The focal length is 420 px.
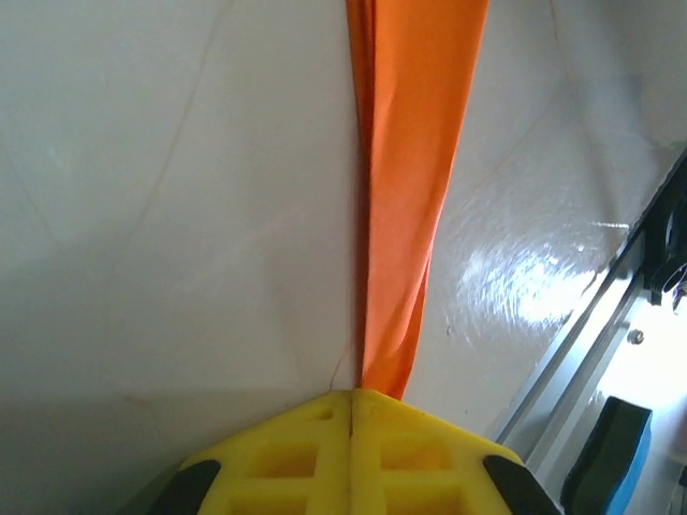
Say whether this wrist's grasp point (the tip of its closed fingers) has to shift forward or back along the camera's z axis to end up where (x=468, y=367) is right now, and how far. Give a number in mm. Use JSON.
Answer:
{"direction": "forward", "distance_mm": 38}

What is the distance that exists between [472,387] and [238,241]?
0.323ft

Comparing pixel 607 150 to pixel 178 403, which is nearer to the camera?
pixel 178 403

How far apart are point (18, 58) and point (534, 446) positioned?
20.7 cm

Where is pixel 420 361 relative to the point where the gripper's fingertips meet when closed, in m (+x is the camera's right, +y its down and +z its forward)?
(0.019, -0.007, 0.019)

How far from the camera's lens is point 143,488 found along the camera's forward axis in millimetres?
68

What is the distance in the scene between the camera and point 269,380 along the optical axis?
0.081m

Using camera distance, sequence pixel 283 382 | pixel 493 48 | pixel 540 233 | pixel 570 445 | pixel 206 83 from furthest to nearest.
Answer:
pixel 570 445 > pixel 540 233 > pixel 493 48 > pixel 283 382 > pixel 206 83

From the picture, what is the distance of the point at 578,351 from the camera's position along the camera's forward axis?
19.9 centimetres

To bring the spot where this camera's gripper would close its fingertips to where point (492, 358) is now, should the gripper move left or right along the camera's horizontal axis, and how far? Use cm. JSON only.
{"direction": "right", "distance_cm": 4.8}

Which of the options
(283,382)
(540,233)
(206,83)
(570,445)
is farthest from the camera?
(570,445)

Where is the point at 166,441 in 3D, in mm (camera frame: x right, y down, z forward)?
(-29, 30, 69)

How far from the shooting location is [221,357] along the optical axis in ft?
0.239

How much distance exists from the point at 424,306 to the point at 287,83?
0.064m

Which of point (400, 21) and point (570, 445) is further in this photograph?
point (570, 445)

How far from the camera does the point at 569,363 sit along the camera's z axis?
19.4 centimetres

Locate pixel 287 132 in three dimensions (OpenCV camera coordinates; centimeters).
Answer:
(-1.0, -2.2, 7.3)

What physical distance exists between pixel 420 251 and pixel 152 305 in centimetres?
5.9

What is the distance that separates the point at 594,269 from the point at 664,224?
0.284ft

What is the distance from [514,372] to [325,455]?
112 mm

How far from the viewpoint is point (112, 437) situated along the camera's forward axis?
63mm

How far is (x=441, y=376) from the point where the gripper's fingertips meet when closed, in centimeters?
3.9

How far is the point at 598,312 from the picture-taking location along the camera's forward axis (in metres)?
0.210

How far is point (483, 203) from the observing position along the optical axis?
0.119m

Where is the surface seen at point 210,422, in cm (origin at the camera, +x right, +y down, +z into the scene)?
(-2.3, 2.9, 7.4)

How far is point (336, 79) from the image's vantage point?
0.078m

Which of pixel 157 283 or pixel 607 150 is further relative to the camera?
pixel 607 150
